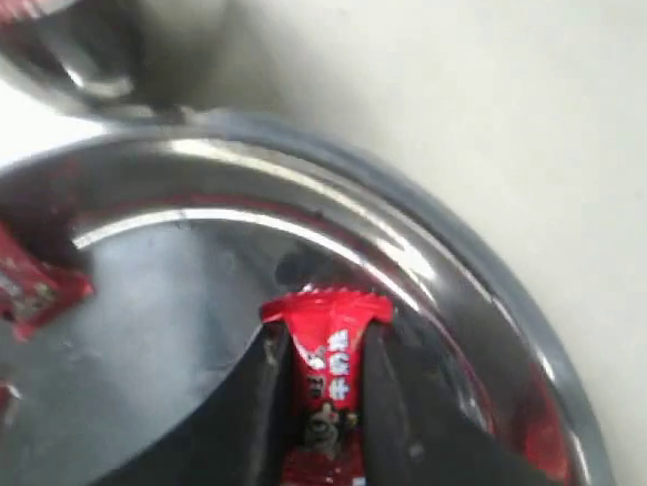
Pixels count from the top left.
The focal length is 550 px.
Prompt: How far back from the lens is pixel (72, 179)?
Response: 155 millimeters

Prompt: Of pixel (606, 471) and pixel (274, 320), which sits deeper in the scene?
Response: Pixel (606, 471)

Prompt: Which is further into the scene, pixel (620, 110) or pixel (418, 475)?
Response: Pixel (620, 110)

